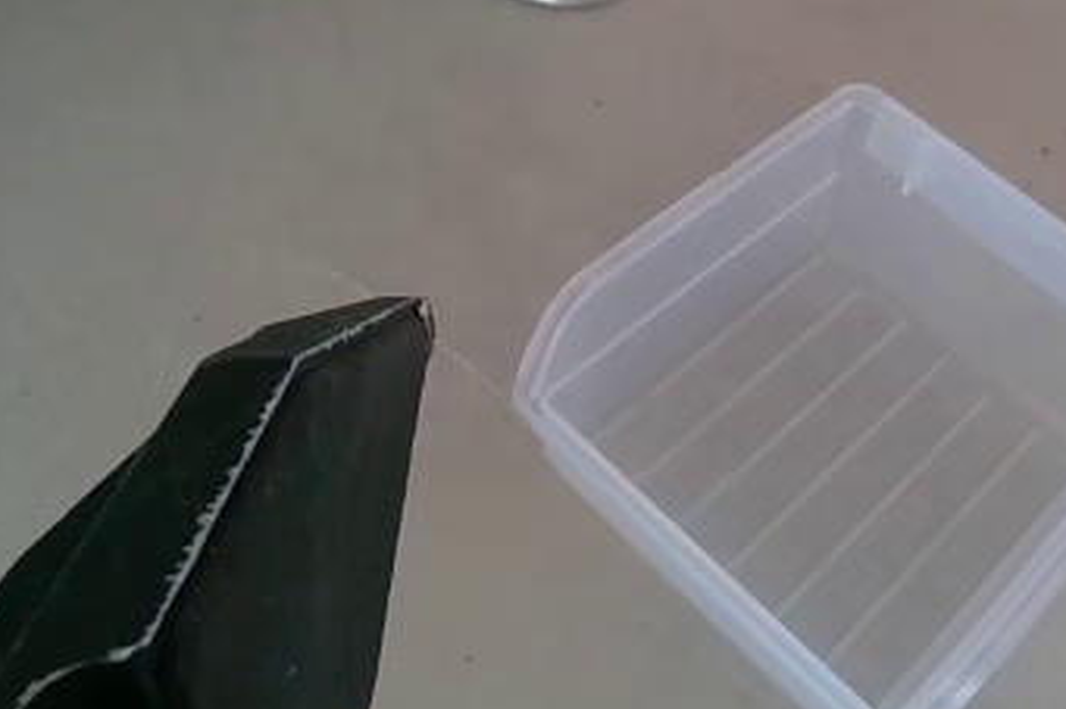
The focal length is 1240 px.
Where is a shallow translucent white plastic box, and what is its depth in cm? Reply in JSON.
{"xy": [851, 391], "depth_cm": 28.1}
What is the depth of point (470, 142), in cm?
31.6
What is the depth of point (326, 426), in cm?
8.0
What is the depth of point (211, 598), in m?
0.063
